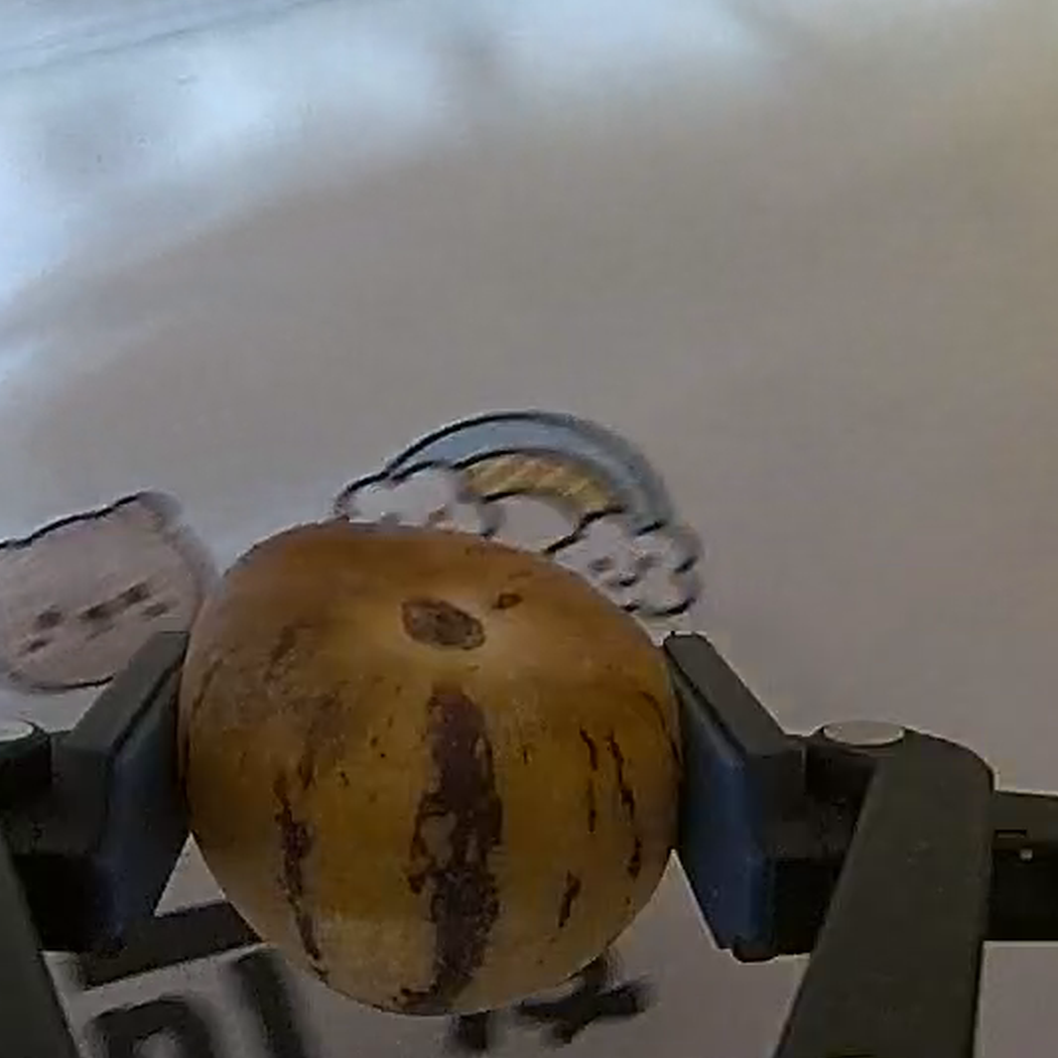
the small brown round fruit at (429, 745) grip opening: 0.040 m
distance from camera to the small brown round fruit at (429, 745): 0.109 m
